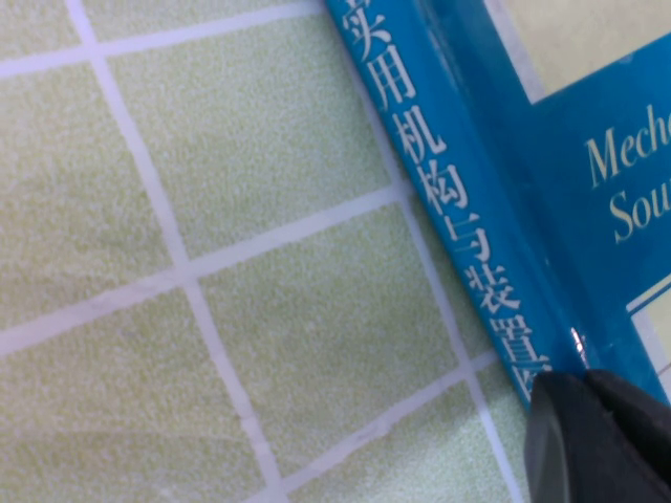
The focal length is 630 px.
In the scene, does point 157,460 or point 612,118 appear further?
point 612,118

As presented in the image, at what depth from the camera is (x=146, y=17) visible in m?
0.12

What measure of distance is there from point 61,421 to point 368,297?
0.06 metres

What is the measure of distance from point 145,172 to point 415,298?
2.43 inches

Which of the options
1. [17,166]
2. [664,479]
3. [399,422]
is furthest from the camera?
[399,422]

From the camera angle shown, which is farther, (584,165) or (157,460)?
(584,165)

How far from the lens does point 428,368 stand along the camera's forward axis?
13.6 centimetres

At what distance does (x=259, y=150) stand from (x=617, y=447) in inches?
3.20

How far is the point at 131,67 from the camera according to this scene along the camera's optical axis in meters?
0.12

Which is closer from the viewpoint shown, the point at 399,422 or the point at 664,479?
the point at 664,479

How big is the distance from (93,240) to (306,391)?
0.05m

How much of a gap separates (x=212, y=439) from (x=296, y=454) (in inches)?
0.65

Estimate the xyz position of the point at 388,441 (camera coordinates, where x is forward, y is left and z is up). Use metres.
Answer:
(0.129, -0.011, -0.037)

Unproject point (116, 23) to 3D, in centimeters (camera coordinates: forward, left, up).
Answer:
(11.7, 3.9, 4.4)

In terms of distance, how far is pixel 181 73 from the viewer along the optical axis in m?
0.12

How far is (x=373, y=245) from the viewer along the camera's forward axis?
0.14 m

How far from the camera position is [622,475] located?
77 mm

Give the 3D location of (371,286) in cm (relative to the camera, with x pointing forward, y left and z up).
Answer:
(13.3, -0.8, -0.6)

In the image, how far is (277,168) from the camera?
0.13 m

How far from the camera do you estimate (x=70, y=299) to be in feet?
0.35

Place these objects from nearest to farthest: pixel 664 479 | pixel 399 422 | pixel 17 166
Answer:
pixel 664 479
pixel 17 166
pixel 399 422

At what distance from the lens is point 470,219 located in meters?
0.13
